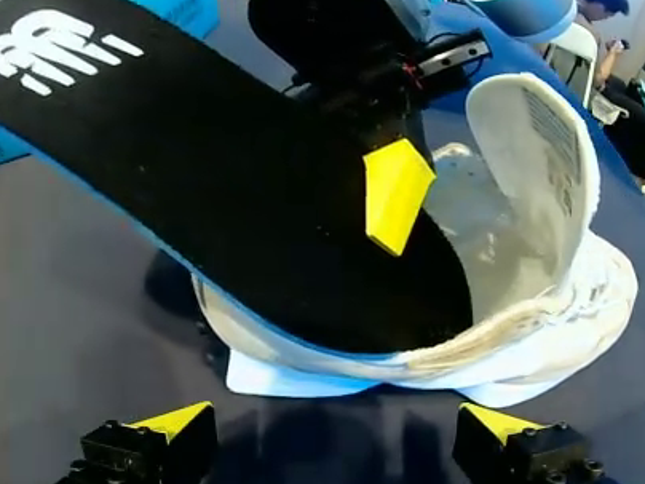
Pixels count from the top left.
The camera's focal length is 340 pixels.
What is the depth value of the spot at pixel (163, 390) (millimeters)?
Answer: 176 millimeters
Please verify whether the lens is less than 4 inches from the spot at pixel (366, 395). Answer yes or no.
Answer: no
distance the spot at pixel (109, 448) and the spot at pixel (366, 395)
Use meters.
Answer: 0.148 meters
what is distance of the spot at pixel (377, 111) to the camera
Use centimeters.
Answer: 14.4 centimeters
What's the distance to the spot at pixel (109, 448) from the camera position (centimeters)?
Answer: 5.9 centimeters
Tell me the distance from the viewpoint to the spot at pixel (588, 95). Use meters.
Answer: 1.109 meters
